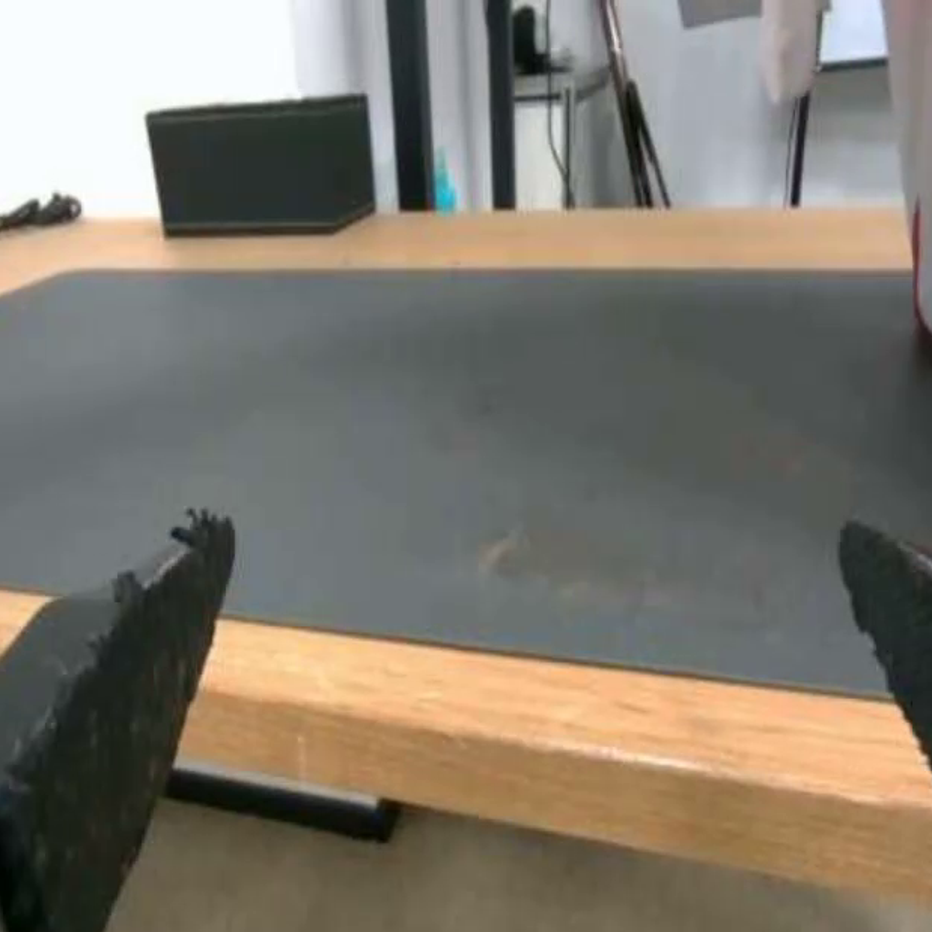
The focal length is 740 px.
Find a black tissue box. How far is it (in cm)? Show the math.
Location: (265, 167)
Opposite edges: (155, 177), (371, 161)
Size in the image = √((371 - 155)² + (177 - 161)²) = 217 px
Physical size ≈ 22.4 cm
Distance = focal length · physical size / size in the image = 740 · 22.4 / 217 = 76.4 cm
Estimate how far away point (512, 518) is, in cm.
30.1
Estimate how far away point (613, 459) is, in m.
0.335
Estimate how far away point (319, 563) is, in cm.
28.5
